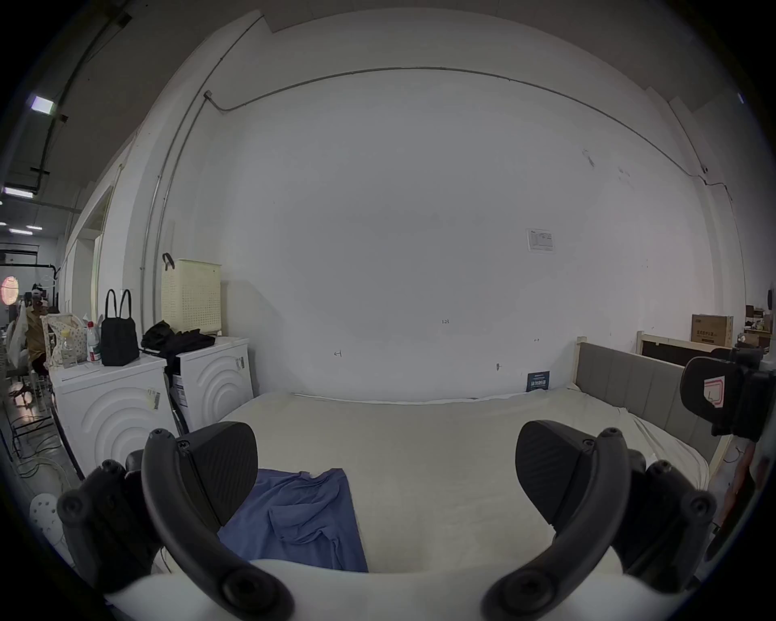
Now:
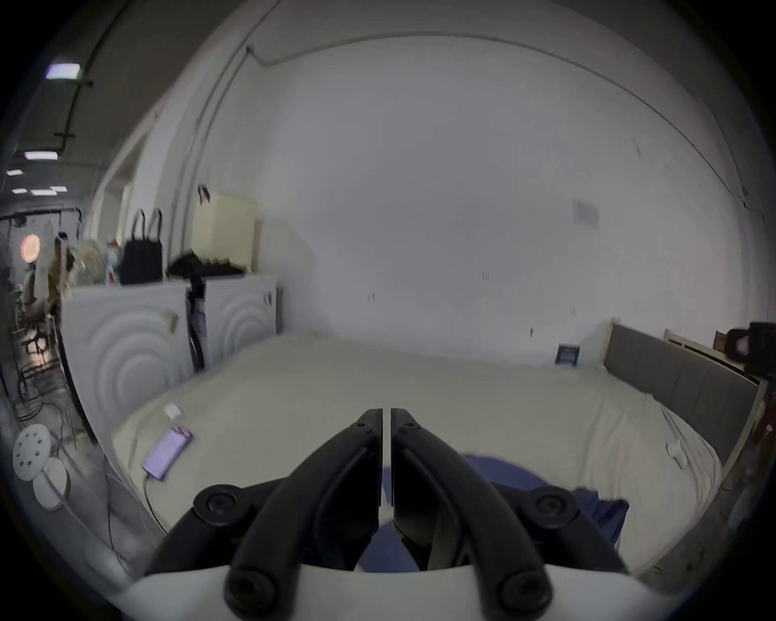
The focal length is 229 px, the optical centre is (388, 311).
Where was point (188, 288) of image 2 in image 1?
[165, 365]
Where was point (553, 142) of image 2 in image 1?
[504, 173]
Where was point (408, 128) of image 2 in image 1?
[359, 180]
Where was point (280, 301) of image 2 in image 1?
[253, 362]
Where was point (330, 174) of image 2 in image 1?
[288, 233]
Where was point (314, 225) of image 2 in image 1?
[277, 286]
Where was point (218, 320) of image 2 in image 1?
[196, 390]
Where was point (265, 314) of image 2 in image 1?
[240, 378]
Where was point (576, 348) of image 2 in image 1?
[546, 373]
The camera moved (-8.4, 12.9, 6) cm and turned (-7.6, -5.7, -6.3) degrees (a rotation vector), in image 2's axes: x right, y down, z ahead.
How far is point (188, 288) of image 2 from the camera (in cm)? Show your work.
Match in image 1: (165, 365)
Lens distortion: too large to triangulate
Depth ≈ 70.8 cm
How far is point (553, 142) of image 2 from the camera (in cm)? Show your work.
Match in image 1: (504, 173)
Lens distortion: too large to triangulate
Depth ≈ 97.9 cm
